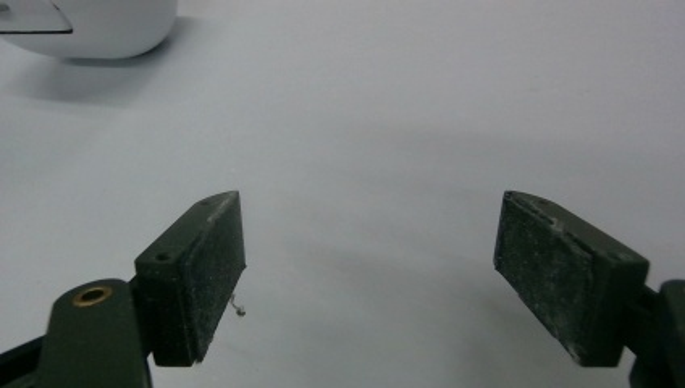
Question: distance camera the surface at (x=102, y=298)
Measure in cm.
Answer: 6.3cm.

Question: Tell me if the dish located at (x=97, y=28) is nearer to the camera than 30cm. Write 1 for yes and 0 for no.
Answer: 1

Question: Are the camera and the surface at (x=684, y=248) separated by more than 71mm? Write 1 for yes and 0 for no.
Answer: 1

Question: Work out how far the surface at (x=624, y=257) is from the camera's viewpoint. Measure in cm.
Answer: 6.3cm.

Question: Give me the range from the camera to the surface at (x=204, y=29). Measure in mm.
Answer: 244mm.

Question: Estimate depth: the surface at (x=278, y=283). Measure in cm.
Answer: 12.8cm.

